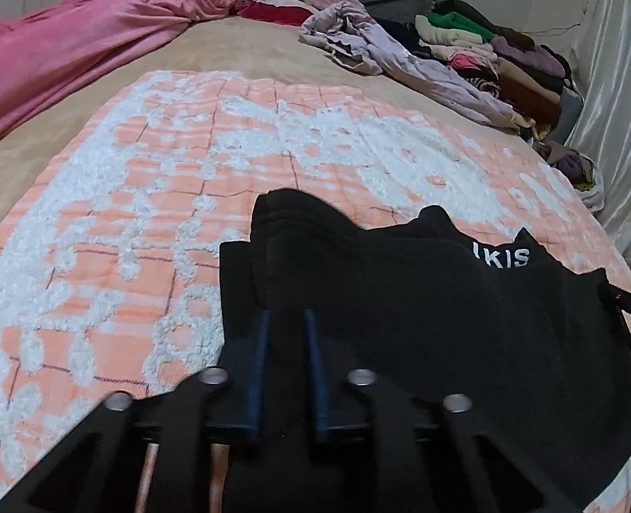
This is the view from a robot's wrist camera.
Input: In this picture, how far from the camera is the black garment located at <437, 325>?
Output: around 162 millimeters
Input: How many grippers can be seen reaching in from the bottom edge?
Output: There is one gripper, with two jaws.
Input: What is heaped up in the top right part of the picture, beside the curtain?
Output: A pile of folded clothes
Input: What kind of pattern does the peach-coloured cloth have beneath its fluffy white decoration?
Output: A plaid pattern of crossing lines
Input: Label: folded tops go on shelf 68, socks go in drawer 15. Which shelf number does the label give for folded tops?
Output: The label says folded tops go on shelf 68.
